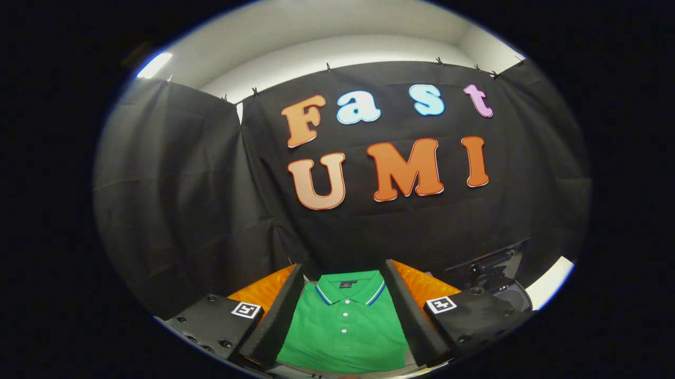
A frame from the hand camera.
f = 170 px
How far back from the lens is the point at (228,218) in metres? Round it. 0.66
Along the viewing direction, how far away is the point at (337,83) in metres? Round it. 0.81
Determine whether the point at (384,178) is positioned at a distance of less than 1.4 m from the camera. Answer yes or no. Yes
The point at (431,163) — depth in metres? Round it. 0.78
